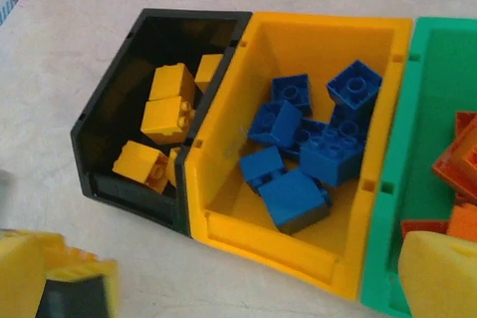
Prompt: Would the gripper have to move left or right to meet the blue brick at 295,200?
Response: right

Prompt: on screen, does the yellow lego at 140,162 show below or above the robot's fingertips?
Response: above

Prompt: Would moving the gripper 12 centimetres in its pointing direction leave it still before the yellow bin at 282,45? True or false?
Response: true

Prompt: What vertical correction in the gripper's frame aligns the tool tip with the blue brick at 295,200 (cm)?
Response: down 10.6 centimetres

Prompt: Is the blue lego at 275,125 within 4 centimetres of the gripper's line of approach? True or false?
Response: false

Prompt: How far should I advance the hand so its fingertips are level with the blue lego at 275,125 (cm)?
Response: 18.8 centimetres

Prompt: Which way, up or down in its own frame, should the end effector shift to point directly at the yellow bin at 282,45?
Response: down

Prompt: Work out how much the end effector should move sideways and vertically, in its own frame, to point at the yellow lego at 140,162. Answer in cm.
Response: left 6.7 centimetres and down 12.3 centimetres

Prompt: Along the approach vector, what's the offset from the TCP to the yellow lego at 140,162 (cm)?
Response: 21.8 centimetres

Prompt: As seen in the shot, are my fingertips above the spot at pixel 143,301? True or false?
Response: true

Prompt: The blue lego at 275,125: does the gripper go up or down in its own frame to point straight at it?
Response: down

